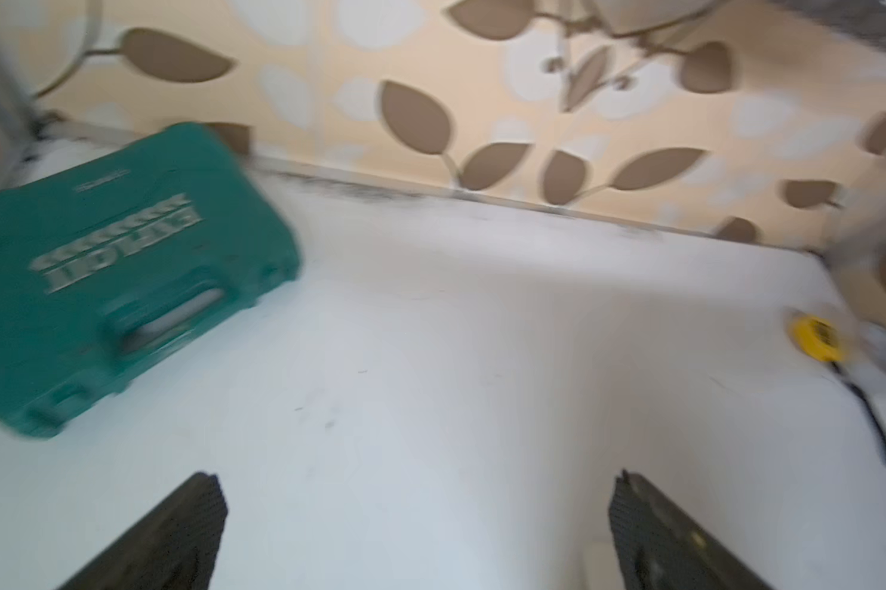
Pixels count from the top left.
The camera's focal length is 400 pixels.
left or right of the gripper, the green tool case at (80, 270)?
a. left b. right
a
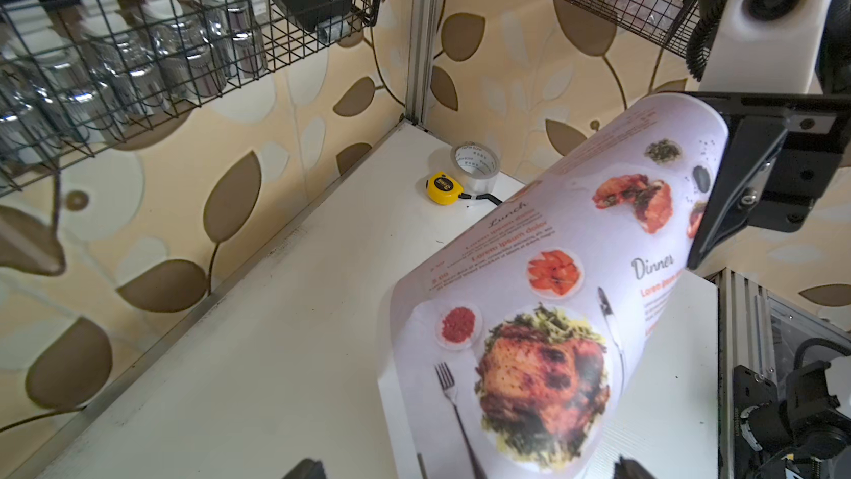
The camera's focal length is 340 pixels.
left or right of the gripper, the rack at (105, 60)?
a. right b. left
b
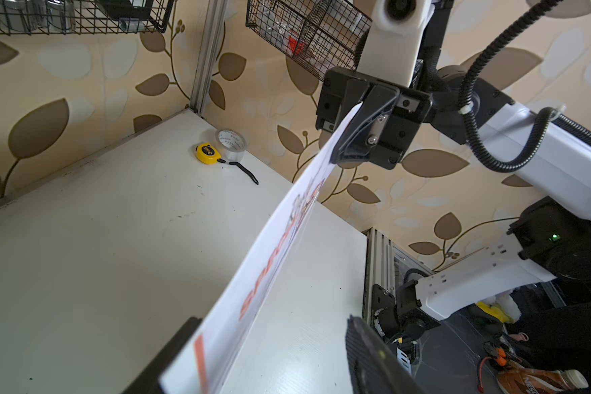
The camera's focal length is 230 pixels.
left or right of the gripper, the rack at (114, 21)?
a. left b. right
a
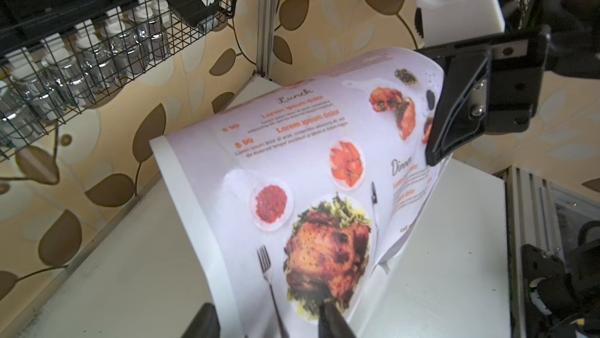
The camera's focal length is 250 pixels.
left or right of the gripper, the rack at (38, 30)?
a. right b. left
b
